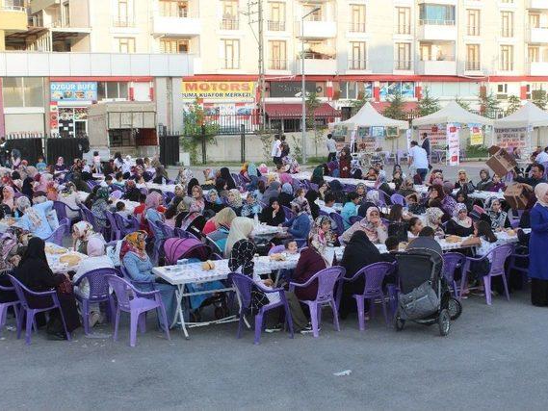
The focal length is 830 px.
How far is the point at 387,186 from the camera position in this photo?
1758cm

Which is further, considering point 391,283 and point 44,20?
point 44,20

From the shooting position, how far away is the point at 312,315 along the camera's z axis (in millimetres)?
9323

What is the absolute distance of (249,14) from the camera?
54.8 metres

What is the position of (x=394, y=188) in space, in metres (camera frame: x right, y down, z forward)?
(2.66, -0.38, 18.30)

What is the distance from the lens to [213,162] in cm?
3817

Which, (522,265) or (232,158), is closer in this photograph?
(522,265)

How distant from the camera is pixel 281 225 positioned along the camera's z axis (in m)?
13.1

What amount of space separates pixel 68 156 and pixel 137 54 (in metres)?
8.69

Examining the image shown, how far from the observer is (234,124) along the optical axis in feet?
166

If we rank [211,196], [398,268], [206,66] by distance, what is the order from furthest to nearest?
[206,66], [211,196], [398,268]

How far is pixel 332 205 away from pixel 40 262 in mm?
6136

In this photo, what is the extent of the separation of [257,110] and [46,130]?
50.4 feet

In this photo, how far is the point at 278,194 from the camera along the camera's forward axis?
15.5m

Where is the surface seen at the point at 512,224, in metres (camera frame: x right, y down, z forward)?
(3.73, 0.30, 12.93)

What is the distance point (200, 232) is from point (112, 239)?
3434mm

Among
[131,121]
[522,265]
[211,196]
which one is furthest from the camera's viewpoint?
[131,121]

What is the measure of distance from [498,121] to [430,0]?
33119 mm

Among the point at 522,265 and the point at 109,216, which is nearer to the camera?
the point at 522,265

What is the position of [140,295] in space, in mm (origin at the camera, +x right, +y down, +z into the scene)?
(-1499, 1003, 9242)

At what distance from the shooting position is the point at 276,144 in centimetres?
3213

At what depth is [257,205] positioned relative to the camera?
573 inches

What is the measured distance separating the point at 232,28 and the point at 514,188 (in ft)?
139
